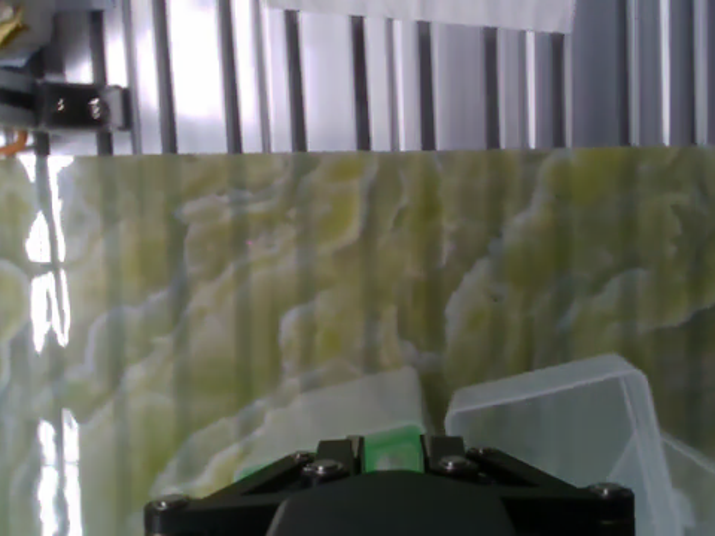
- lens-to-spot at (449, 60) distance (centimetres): 40.4
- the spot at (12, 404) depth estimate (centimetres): 44.5
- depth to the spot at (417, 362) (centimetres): 42.0
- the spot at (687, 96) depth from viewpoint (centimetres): 39.4
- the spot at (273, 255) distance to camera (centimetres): 42.1
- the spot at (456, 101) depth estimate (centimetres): 40.6
